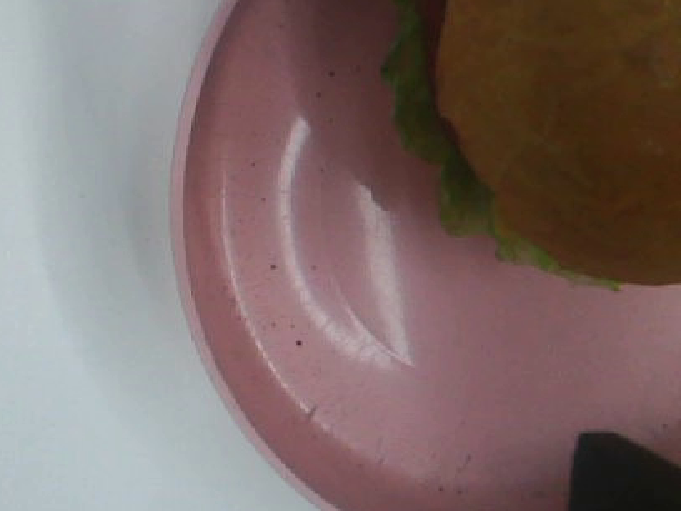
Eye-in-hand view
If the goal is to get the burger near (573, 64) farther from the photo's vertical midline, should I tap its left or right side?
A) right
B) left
B)
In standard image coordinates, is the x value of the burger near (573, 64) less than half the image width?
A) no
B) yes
A)
